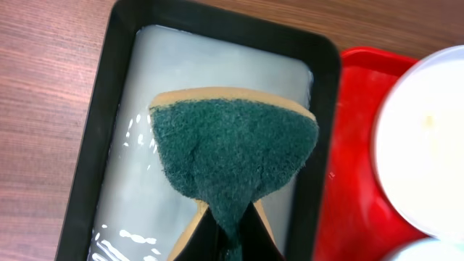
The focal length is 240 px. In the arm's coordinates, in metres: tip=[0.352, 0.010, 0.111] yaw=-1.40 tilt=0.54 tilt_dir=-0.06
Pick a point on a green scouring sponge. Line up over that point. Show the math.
Green scouring sponge: at (235, 133)
Going straight down, the gripper lands at: (229, 214)
Offset right in the image ~ -0.002 m
Offset up in the image ~ 0.032 m
Image right, in the arm's axes = (cos(yaw), sin(yaw)) = (cos(-1.40), sin(-1.40)) = (0.170, -0.985)
Image up, in the arm's axes = (-sin(yaw), cos(yaw)) = (0.985, 0.170)
Move = offset right * image right + offset up * image up = -0.002 * (0.170, -0.985) + 0.032 * (0.985, 0.170) = (0.031, 0.007) m
Goal = tip + move = (0.352, 0.010) + (0.031, 0.007) = (0.383, 0.017) m
Length of the move = sqrt(0.031**2 + 0.007**2) = 0.032 m
Lined up already (within 0.02 m)? 0.032 >= 0.02, so no
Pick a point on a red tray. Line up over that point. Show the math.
Red tray: at (365, 229)
Going straight down, the gripper lands at: (229, 214)
Offset right in the image ~ 0.155 m
Offset up in the image ~ -0.055 m
Image right, in the arm's axes = (cos(yaw), sin(yaw)) = (cos(-1.40), sin(-1.40)) = (0.170, -0.985)
Image up, in the arm's axes = (-sin(yaw), cos(yaw)) = (0.985, 0.170)
Move = offset right * image right + offset up * image up = 0.155 * (0.170, -0.985) + (-0.055) * (0.985, 0.170) = (-0.028, -0.162) m
Goal = tip + move = (0.352, 0.010) + (-0.028, -0.162) = (0.324, -0.152) m
Length of the move = sqrt((-0.028)**2 + (-0.162)**2) = 0.164 m
Lined up already (within 0.02 m)? 0.164 >= 0.02, so no
